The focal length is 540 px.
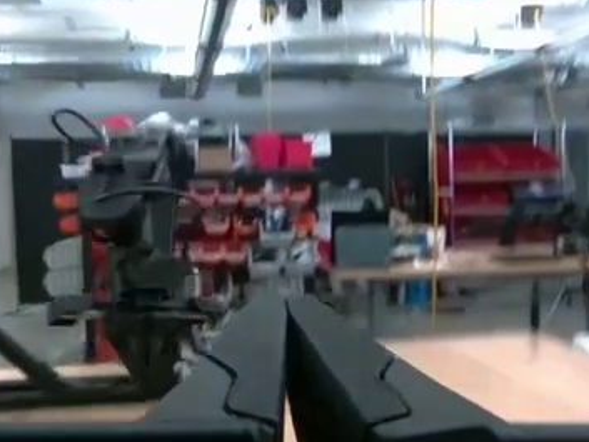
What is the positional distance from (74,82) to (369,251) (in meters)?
3.112

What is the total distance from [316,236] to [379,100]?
2491mm

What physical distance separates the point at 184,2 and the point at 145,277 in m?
3.853

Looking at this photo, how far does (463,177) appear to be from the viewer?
4195 mm

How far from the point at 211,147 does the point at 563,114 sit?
3.599m

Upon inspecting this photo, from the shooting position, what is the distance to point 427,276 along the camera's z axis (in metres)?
2.396

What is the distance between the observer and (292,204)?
2466 millimetres

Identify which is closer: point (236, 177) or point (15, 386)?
point (15, 386)

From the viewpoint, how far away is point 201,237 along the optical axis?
7.815ft

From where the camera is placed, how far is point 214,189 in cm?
239.1

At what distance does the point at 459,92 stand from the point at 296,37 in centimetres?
146.8

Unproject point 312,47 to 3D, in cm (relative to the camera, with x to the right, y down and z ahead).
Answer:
(13.8, -144.9, 453.5)

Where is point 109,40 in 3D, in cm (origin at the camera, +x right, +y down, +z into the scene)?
(-154.3, -150.0, 430.6)

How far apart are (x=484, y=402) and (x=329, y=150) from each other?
4.041m

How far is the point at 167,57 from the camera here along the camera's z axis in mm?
4412

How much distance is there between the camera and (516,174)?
4213mm

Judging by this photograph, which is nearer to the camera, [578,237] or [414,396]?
[414,396]

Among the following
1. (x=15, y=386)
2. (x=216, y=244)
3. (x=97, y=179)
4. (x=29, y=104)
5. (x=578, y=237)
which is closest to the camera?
(x=97, y=179)

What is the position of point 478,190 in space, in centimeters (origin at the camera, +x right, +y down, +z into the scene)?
(134.5, -22.4, 419.9)

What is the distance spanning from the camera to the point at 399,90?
15.413 ft

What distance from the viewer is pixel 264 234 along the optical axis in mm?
2435

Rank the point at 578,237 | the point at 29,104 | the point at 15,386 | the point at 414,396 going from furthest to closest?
the point at 29,104, the point at 578,237, the point at 15,386, the point at 414,396

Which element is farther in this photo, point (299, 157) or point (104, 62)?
point (104, 62)
